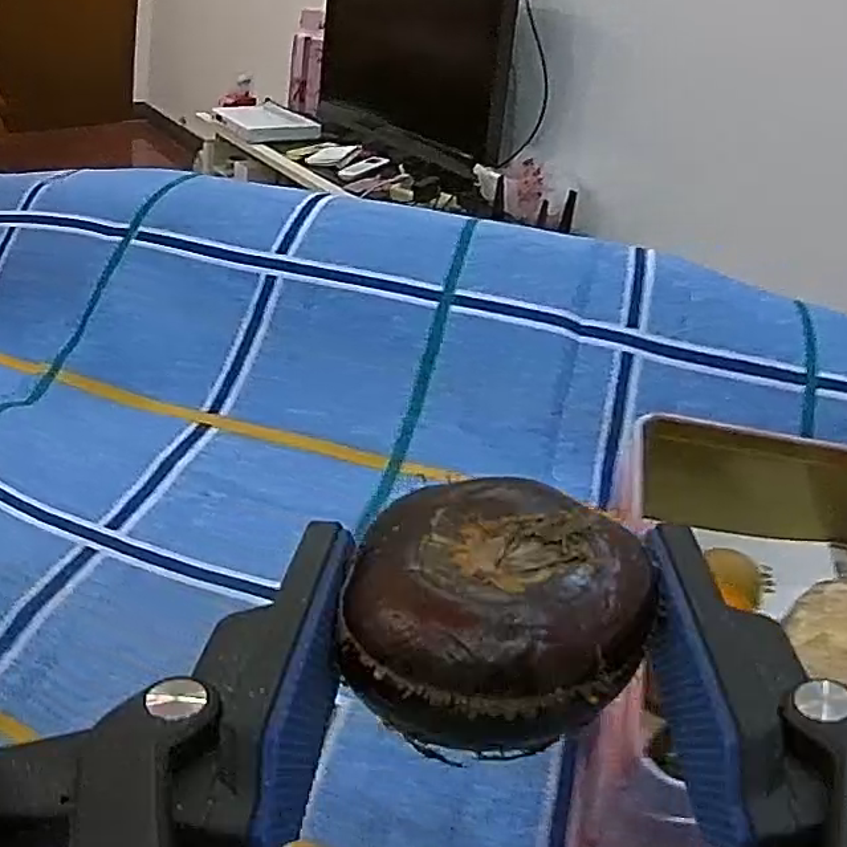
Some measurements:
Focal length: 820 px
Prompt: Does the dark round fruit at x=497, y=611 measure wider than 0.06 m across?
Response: no

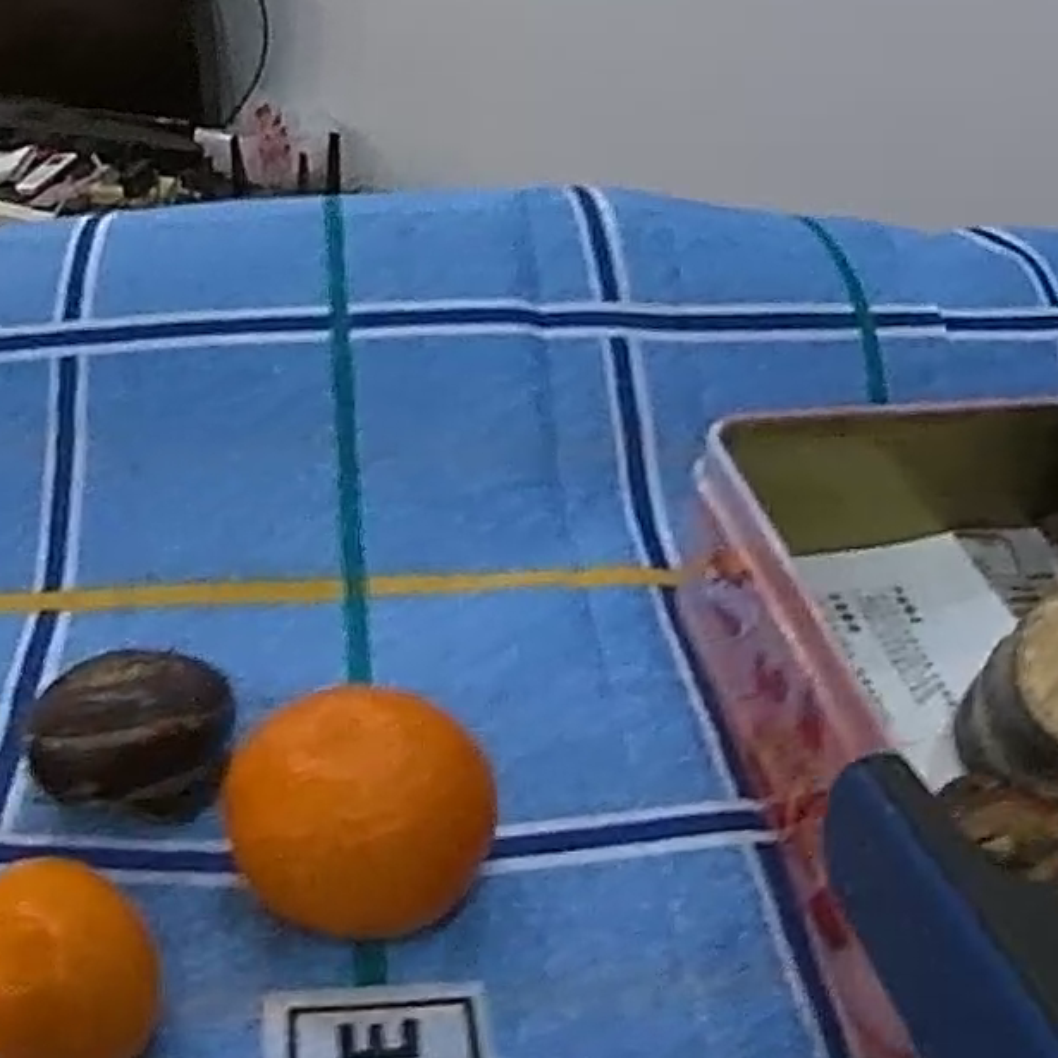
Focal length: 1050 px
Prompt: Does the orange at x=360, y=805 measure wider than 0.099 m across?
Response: no

